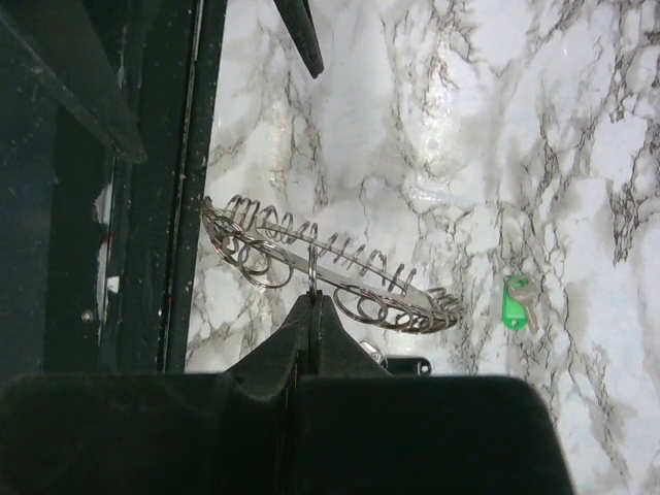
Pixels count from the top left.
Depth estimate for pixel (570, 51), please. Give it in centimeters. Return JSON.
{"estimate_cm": 34.1}
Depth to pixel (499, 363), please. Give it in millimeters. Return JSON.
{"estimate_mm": 367}
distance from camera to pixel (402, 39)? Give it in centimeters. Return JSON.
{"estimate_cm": 35.4}
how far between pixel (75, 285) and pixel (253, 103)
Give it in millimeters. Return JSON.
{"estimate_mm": 252}
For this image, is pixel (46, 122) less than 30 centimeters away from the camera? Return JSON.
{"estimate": false}
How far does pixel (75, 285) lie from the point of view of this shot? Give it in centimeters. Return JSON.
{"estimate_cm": 40.1}
